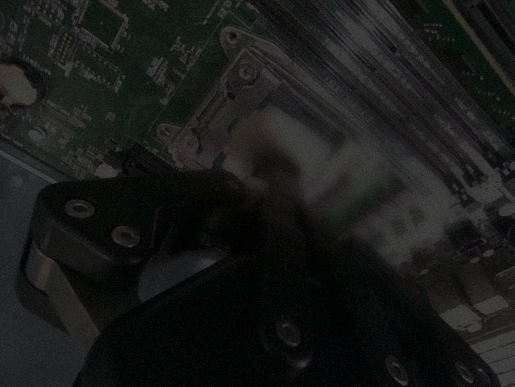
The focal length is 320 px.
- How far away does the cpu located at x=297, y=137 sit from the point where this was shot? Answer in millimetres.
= 148
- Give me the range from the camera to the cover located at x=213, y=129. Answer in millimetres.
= 149
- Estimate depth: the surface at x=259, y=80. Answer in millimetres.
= 134
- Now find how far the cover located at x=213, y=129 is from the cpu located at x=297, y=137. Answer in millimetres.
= 39
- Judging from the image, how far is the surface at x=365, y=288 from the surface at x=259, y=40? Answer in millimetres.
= 102
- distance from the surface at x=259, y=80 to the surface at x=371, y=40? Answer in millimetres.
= 47
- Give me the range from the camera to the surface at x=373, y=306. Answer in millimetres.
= 81
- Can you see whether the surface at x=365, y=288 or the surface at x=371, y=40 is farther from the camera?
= surface at x=371, y=40
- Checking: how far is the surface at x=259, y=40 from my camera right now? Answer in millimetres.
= 129
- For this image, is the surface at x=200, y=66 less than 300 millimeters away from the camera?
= Yes
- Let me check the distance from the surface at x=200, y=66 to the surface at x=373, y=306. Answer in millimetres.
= 115
